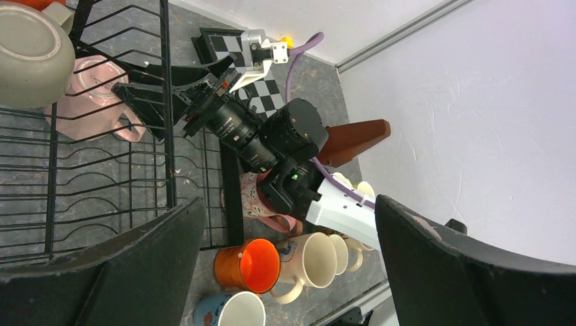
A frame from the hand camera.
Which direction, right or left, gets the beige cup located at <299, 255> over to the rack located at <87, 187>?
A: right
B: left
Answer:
B
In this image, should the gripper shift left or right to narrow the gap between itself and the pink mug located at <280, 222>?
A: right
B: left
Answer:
B
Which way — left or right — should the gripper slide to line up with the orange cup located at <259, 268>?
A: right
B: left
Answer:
B
